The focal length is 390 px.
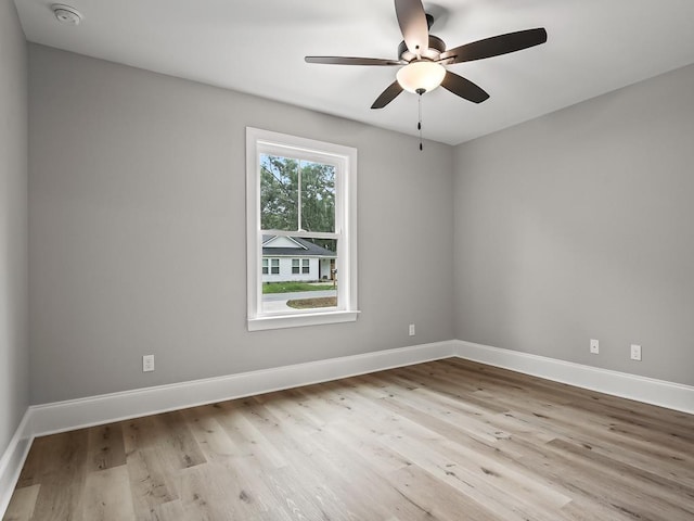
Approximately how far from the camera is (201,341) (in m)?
3.20

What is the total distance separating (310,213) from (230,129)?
3.45ft

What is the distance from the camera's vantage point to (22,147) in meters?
2.43

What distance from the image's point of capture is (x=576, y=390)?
11.5ft

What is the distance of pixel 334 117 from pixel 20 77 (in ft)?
8.09

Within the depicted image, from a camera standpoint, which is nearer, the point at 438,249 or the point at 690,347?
the point at 690,347

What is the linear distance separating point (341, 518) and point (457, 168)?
13.7 ft

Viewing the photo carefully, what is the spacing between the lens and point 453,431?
2.65 metres

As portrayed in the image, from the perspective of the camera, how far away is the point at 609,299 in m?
3.43

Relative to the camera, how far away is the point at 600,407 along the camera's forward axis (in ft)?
10.1

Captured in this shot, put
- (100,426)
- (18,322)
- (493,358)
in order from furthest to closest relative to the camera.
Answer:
(493,358) → (100,426) → (18,322)

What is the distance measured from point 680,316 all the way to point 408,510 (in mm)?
2705

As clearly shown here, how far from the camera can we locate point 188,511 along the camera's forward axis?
1791mm

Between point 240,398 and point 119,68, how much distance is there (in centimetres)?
273

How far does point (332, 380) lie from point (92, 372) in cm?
201

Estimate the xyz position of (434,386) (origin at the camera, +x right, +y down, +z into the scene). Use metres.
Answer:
(0.81, 1.17, 3.63)

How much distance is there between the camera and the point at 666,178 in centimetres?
311

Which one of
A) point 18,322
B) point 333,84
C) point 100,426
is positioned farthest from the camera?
point 333,84

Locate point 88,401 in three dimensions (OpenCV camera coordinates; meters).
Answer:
(-1.81, 0.98, 2.73)

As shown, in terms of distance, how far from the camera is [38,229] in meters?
2.62

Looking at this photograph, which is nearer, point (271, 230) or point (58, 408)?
point (58, 408)

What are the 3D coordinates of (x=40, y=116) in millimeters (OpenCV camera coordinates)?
(-2069, -970, 2643)

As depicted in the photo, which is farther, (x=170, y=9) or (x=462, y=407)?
(x=462, y=407)
